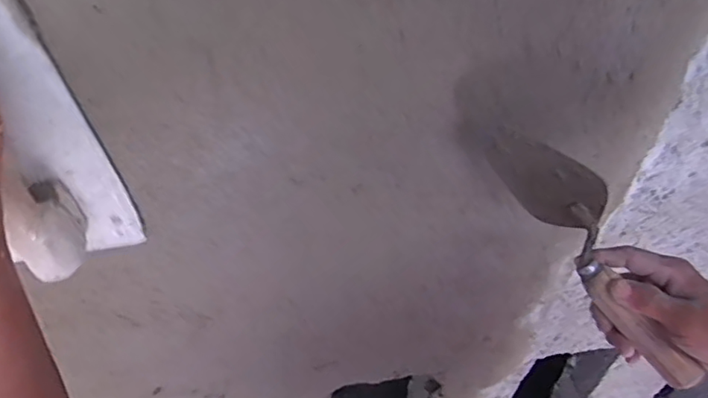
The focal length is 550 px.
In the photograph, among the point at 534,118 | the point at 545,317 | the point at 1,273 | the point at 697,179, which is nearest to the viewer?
the point at 1,273

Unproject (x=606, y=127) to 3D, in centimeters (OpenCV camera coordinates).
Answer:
(24.7, -7.0, 52.9)

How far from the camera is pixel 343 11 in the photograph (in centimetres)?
41.2

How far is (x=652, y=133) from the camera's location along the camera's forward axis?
1.812ft

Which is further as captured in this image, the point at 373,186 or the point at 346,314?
the point at 346,314

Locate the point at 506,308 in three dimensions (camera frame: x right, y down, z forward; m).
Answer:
(0.206, 0.147, 0.729)

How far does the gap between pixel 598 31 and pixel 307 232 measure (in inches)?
12.84

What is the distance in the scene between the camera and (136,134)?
458mm

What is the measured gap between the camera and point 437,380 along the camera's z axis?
0.852 metres

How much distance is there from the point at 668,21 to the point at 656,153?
0.562 ft

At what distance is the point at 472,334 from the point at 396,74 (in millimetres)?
451

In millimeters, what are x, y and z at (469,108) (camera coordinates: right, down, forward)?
(105, -82, 494)

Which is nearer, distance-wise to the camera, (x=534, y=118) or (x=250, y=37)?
(x=250, y=37)

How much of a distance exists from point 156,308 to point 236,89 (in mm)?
294

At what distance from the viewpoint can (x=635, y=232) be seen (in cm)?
69.3

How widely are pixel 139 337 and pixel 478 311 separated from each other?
0.425m

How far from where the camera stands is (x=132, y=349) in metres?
0.653

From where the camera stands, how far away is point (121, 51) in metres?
0.408

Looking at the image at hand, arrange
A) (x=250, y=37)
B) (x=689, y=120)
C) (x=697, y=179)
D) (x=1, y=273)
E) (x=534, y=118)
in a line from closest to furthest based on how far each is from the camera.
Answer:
(x=1, y=273) < (x=250, y=37) < (x=534, y=118) < (x=689, y=120) < (x=697, y=179)

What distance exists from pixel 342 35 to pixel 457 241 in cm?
29.1

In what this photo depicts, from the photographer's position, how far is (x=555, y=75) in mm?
483

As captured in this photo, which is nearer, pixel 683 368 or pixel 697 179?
pixel 683 368

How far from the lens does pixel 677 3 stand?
44.6 cm
